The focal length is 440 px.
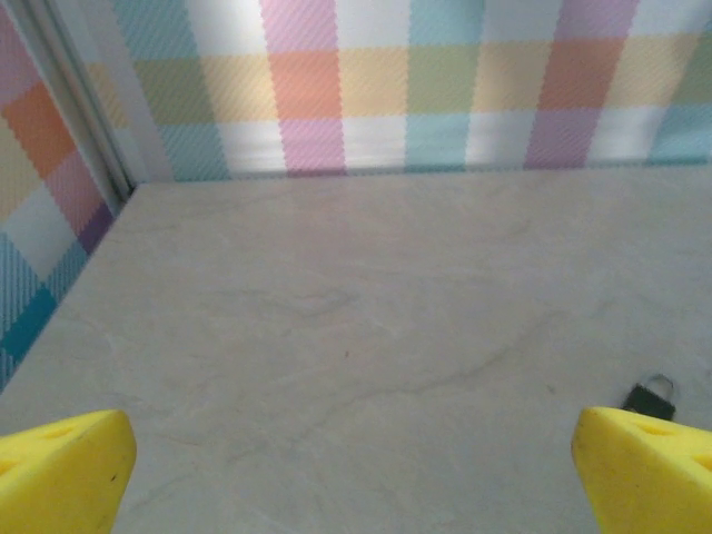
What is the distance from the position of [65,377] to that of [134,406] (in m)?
0.083

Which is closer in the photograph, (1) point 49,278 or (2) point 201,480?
(2) point 201,480

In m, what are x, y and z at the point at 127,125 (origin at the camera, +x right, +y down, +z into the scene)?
(-0.311, -0.201, 0.607)

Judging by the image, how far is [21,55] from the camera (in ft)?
1.610

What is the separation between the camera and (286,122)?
1.975 ft

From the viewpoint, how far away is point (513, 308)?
1.435ft

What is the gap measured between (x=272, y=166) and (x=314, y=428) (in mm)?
413

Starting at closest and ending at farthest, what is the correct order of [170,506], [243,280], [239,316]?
[170,506] → [239,316] → [243,280]

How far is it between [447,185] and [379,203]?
4.02 inches

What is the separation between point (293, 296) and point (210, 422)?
5.98 inches

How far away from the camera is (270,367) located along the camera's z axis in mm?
401

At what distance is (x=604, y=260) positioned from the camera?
1.573 feet

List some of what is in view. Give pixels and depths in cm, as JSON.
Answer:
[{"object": "bench", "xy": [367, 323], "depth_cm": 43.3}, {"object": "padlock", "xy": [651, 394], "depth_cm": 34.8}]

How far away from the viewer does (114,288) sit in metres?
0.485

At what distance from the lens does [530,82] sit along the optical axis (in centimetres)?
56.0

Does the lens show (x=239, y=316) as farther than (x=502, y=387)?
Yes

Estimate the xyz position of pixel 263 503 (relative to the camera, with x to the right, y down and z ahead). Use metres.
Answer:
(-0.063, 0.171, 0.315)

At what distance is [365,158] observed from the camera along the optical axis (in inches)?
24.99
